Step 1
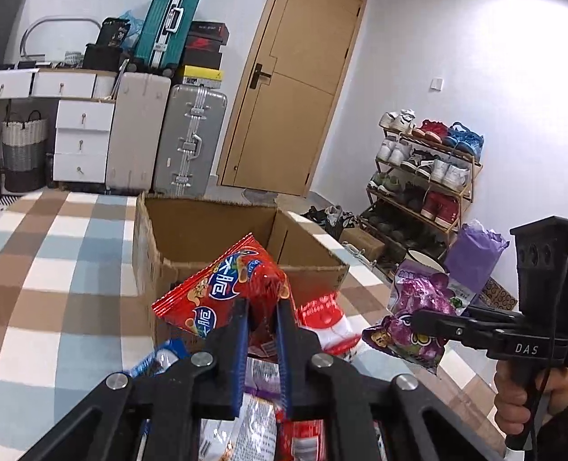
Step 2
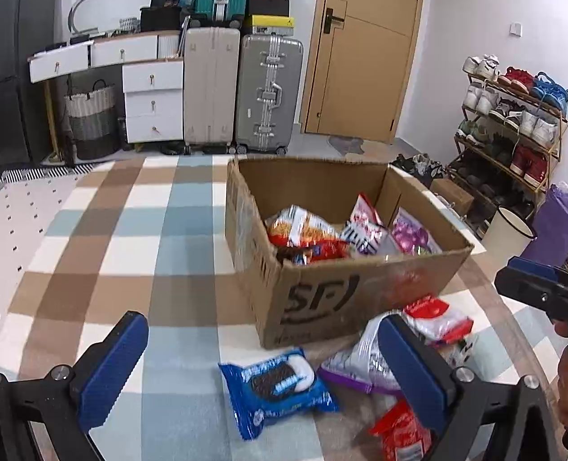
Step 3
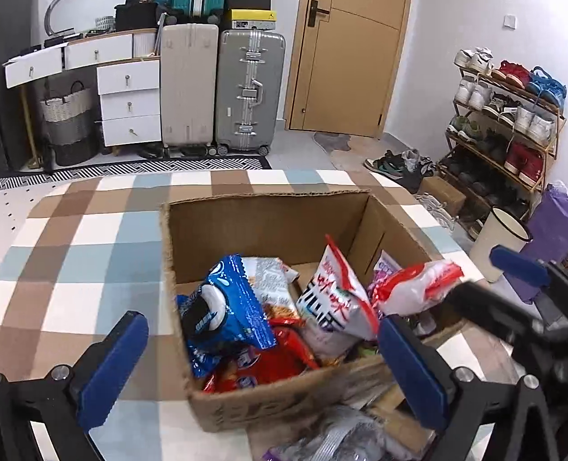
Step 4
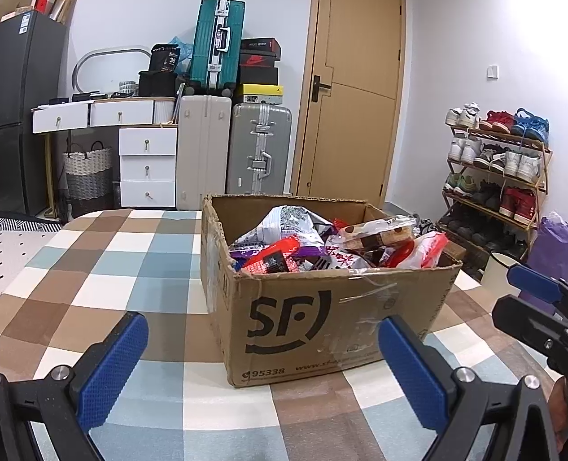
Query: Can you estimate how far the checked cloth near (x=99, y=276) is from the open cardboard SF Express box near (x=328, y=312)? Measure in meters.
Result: 0.35
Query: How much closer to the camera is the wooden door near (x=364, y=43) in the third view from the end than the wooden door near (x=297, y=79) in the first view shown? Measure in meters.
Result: 0.44
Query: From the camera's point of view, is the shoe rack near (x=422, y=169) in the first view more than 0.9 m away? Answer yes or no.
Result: Yes.
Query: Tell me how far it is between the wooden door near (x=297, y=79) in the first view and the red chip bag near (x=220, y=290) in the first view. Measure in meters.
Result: 2.97
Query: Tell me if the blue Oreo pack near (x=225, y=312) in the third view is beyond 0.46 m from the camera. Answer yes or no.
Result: No.
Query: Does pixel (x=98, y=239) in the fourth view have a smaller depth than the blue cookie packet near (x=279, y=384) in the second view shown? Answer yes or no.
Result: No.
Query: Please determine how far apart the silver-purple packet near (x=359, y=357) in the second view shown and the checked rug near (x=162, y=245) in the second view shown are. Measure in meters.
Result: 0.31
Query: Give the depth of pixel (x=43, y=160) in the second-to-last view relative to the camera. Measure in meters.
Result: 1.56
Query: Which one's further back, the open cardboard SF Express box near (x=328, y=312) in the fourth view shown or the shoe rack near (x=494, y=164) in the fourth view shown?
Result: shoe rack
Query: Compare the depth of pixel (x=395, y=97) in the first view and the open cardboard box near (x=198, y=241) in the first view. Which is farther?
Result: pixel (x=395, y=97) in the first view
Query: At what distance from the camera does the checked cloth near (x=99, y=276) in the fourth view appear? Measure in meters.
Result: 0.35
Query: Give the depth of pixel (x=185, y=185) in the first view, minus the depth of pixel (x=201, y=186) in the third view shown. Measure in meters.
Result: 1.51
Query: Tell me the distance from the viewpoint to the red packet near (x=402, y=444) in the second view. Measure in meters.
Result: 0.17
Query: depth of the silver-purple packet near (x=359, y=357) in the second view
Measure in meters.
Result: 0.23
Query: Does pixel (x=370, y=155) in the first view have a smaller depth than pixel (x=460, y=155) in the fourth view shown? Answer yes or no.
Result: No.
